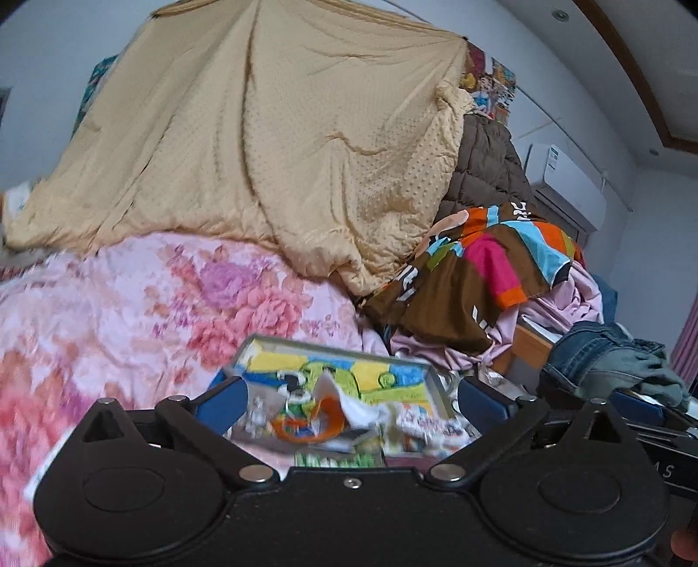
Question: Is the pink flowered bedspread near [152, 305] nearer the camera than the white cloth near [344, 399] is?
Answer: No

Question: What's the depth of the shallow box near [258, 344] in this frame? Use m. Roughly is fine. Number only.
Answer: 0.58

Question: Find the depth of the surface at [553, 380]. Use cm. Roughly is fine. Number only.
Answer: 44

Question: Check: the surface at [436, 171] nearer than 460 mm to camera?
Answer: No

